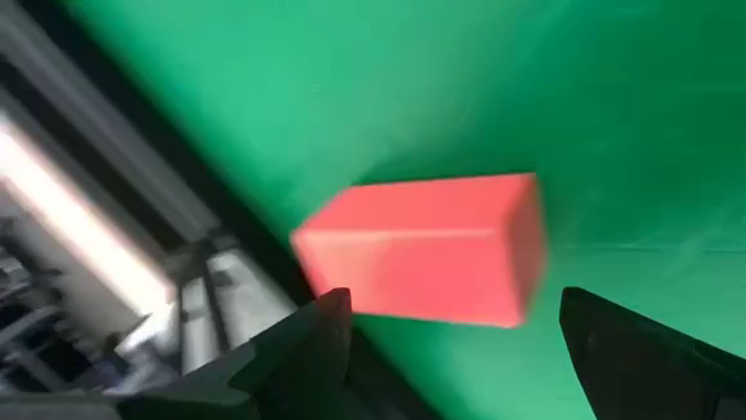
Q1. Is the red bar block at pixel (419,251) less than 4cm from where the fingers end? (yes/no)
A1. Yes

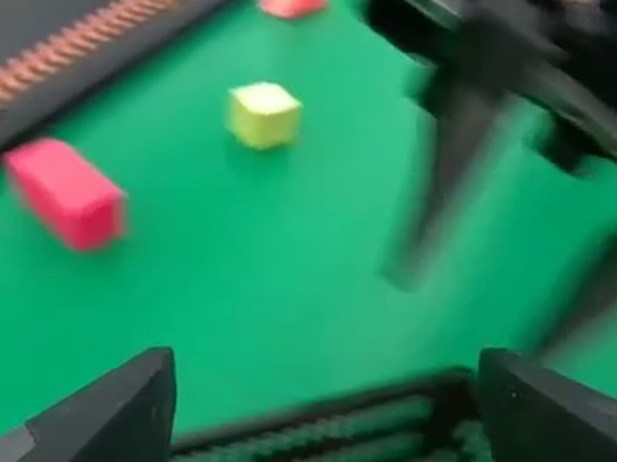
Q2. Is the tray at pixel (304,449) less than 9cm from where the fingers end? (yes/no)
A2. No

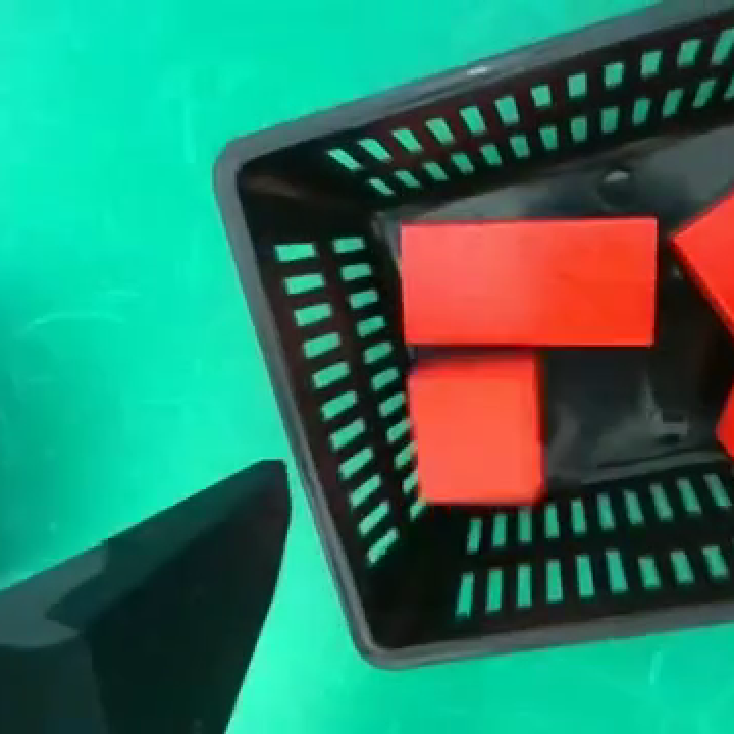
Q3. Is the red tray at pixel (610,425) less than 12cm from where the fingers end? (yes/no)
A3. Yes

